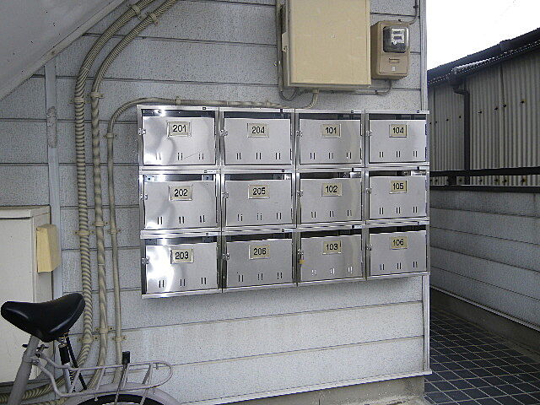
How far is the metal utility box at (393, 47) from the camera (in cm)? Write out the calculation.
Edges: (390, 21), (390, 80)
Physical size ≈ 28.2 cm
Size in pixels = 80 - 21 = 59 px
Focal length ≈ 440 px
Depth = focal length × physical size / size in pixels = 440 × 28.2 / 59 = 210.3 cm
